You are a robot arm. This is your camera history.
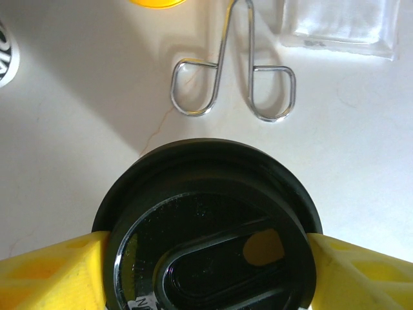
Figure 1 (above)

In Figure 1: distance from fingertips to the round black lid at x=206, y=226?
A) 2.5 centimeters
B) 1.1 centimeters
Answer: B
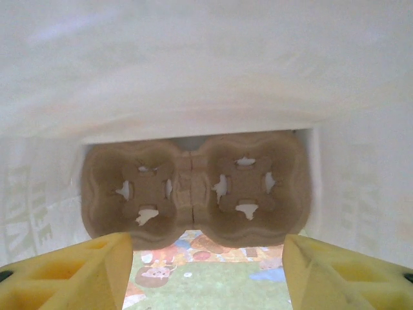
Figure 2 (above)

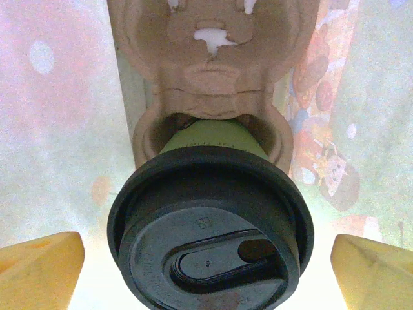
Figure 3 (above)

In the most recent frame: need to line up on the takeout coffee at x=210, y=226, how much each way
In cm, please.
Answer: right by 0.0 centimeters, up by 1.1 centimeters
